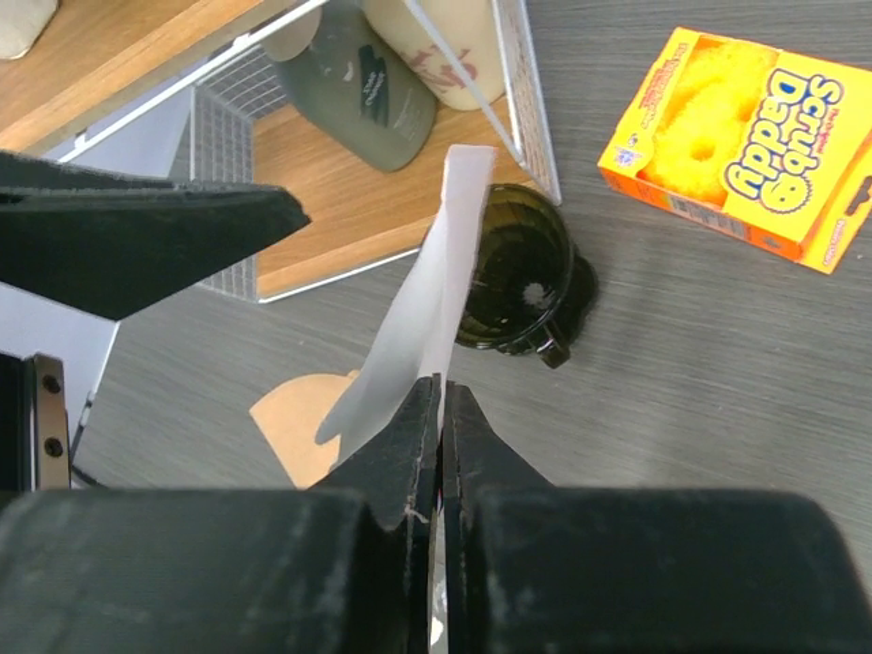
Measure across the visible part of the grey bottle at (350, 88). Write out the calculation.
Actual size ≈ 7.7 cm
Edge pixels: (311, 122), (392, 53)
Size in the image = sqrt((392 - 311)^2 + (122 - 53)^2) = 106 px
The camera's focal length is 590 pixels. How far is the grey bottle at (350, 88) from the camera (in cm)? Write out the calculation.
Distance from the camera = focal length * actual size / size in the image = 590 * 7.7 / 106 = 42.9 cm
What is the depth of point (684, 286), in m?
0.390
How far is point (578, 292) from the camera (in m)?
0.398
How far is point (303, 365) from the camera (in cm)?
52.8
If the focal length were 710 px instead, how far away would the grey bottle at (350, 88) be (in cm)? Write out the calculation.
Distance from the camera = focal length * actual size / size in the image = 710 * 7.7 / 106 = 51.6 cm
